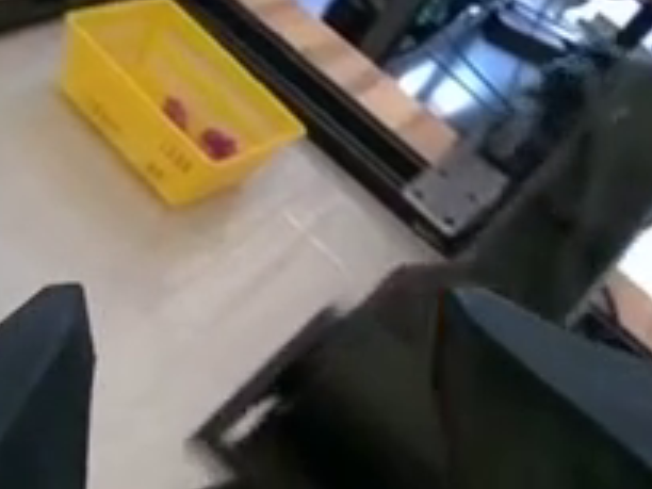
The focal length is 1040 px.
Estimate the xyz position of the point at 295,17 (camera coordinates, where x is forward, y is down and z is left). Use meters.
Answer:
(0.955, -0.211, 0.030)

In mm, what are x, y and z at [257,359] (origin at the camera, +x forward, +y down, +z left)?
(639, 69, 44)

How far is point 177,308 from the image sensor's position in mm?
626

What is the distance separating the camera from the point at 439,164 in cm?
87.7

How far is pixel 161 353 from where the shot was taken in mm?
595

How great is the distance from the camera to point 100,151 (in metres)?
0.688

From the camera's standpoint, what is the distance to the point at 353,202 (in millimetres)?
819

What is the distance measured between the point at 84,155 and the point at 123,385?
7.15 inches

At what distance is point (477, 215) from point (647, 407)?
2.545 feet

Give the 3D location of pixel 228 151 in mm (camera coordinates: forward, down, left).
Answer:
(729, -66, 71)

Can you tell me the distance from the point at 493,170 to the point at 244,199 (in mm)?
262

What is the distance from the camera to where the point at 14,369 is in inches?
3.26

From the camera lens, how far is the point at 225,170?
0.675 metres

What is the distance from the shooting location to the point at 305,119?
2.757ft

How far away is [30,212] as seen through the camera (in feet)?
1.999
